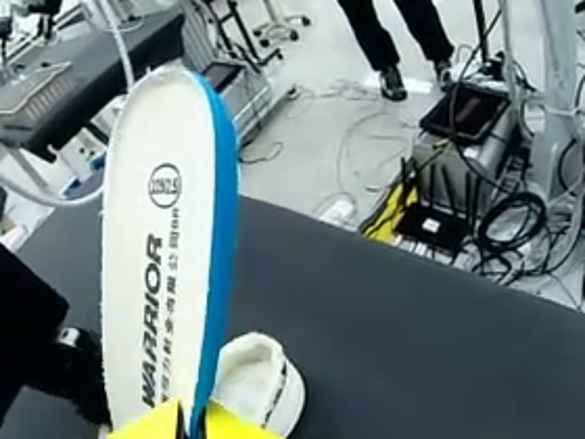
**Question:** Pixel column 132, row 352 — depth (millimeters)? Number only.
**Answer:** 124

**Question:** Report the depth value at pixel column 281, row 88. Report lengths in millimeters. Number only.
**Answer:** 2171

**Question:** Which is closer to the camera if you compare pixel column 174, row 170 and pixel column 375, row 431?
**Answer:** pixel column 174, row 170

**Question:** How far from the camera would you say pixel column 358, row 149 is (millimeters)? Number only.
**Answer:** 1790

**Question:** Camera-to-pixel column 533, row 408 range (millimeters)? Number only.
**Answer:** 276

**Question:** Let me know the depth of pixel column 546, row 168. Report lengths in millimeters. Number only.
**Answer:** 1089

